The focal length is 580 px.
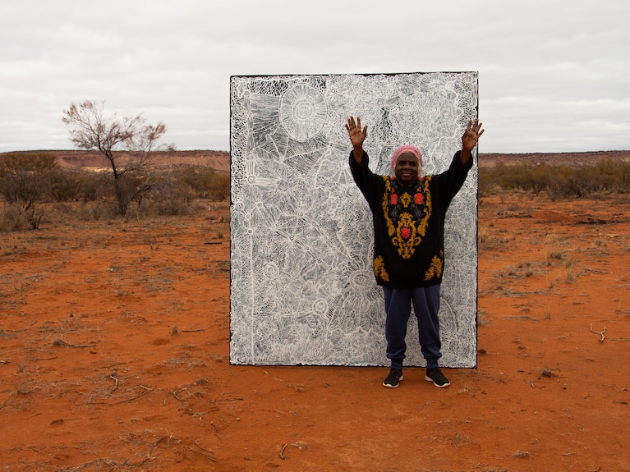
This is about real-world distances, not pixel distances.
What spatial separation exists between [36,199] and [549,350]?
61.0ft

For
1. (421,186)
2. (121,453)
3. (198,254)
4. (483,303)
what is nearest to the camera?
(121,453)

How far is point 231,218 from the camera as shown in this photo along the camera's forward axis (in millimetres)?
4843

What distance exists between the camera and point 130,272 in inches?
388

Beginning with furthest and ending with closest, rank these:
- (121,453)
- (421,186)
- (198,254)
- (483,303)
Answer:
1. (198,254)
2. (483,303)
3. (421,186)
4. (121,453)

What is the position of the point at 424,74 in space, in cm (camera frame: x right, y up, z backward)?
(87, 128, -464)

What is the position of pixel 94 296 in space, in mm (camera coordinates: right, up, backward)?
(-3079, -847, -8043)

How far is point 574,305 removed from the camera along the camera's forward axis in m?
7.16

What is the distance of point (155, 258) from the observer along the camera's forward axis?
1146 cm

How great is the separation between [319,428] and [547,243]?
34.9 ft

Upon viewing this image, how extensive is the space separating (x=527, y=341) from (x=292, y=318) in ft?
8.05

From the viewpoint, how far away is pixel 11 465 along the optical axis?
3.30 meters

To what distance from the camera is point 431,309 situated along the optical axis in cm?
438

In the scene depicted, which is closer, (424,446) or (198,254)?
(424,446)

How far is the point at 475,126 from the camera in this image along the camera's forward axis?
13.4ft

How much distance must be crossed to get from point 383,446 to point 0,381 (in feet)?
10.5

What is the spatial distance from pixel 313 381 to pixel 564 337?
275 cm

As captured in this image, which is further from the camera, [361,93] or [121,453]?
[361,93]

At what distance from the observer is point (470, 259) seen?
183 inches

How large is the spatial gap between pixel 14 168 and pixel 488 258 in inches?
944

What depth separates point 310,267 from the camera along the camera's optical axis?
4770 mm

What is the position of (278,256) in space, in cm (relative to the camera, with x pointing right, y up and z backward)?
(-30, -17, -478)

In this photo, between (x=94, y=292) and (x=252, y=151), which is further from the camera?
(x=94, y=292)
